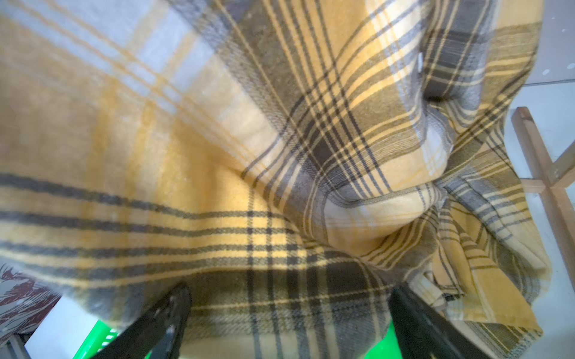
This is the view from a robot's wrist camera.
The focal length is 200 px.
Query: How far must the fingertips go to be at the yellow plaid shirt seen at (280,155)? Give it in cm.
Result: 7.9 centimeters
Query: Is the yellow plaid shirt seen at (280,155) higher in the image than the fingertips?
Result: yes
